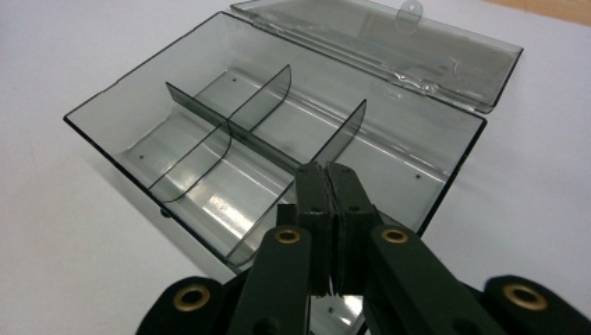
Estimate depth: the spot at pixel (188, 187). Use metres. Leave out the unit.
0.182
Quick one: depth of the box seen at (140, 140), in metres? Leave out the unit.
0.208
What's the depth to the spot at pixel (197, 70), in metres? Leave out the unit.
0.218
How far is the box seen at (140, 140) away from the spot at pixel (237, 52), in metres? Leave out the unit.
0.096
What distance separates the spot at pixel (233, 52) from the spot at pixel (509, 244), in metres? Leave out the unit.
0.217
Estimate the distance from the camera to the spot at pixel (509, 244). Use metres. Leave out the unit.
0.153
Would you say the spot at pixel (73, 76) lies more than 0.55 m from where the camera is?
No
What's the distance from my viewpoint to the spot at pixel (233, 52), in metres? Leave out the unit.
0.232
